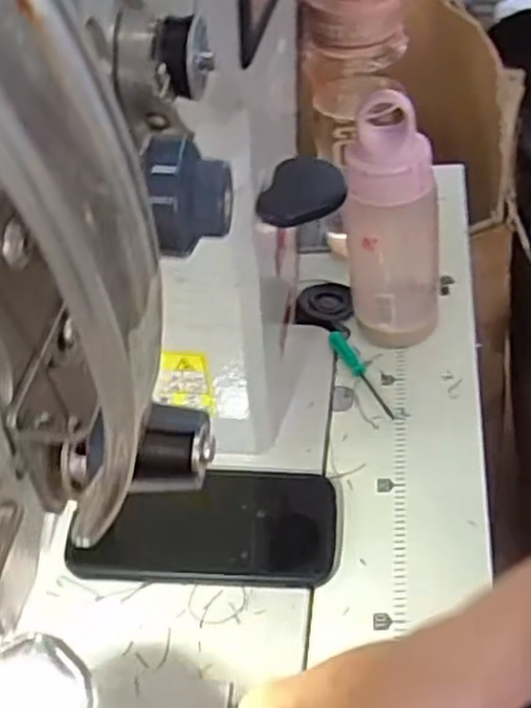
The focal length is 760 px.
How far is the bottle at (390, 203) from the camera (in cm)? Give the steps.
Edges: (390, 88), (390, 346)
Actual span across the line of sight ≈ 19.4 cm
Span in pixels = 346 − 88 = 258 px
Depth = focal length × actual span / span in pixels = 760 × 19.4 / 258 = 57.1 cm
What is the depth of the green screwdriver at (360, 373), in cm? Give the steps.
Edges: (329, 334), (394, 415)
Actual span across the line of sight ≈ 8.3 cm
Span in pixels = √((394 − 329)² + (415 − 334)²) = 104 px
Depth = focal length × actual span / span in pixels = 760 × 8.3 / 104 = 60.7 cm
